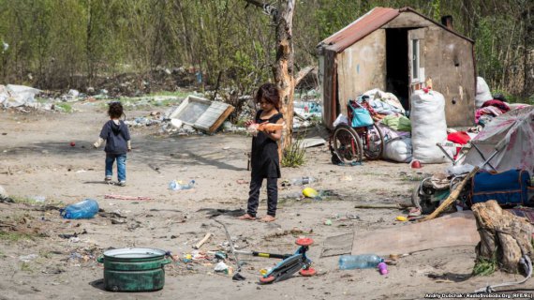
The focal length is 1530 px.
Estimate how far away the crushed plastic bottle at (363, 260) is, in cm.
1215.6
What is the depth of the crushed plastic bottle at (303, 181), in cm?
2048.5
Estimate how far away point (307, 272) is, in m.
12.044
